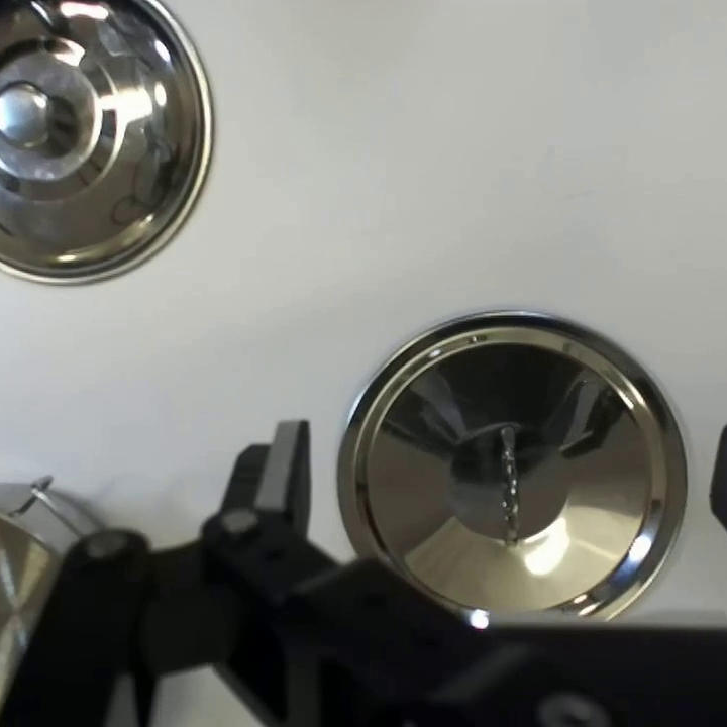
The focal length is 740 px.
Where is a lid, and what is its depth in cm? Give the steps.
Location: (511, 457)
Edge pixels: (340, 454), (685, 471)
Apparent size = sqrt((685 - 340)^2 + (471 - 454)^2) = 345 px
True size ≈ 10.1 cm
Distance from the camera = focal length * true size / apparent size = 740 * 10.1 / 345 = 21.7 cm
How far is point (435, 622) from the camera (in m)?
0.09
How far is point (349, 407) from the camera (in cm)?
22.4
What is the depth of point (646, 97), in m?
0.21
